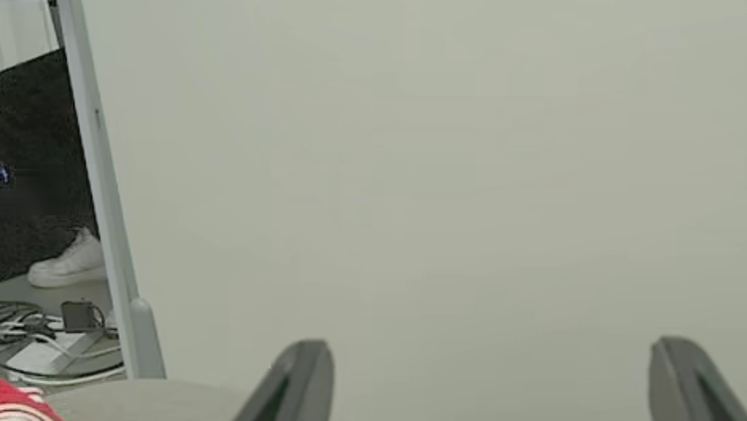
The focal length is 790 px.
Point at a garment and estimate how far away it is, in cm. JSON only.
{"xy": [24, 98], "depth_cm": 182.8}
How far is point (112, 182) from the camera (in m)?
1.073
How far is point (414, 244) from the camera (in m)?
0.818
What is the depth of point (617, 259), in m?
0.695
